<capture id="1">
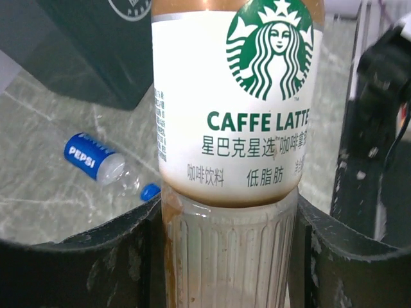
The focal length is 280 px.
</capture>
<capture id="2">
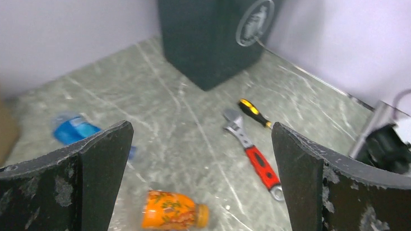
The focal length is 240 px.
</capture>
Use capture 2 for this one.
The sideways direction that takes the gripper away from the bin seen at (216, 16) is left.
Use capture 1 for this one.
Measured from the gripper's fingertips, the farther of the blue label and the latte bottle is the blue label.
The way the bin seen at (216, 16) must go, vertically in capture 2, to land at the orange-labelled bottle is down.
